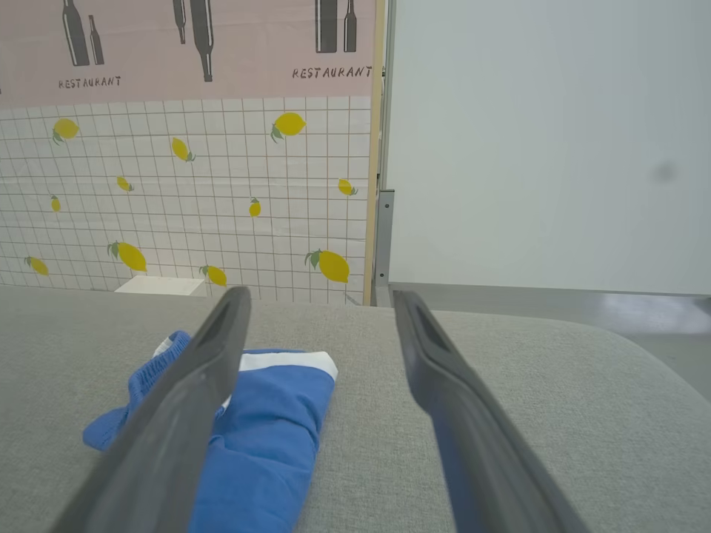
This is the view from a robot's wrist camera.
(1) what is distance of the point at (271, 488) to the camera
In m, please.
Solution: Around 0.196 m.
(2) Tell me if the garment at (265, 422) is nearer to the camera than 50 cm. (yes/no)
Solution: yes
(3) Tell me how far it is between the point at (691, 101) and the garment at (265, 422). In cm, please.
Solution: approx 123.8 cm
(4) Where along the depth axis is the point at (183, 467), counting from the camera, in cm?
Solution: 6.5 cm.
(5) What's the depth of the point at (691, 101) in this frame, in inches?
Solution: I'd say 37.6 in.
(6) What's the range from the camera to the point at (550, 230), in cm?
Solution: Its depth is about 109.6 cm.
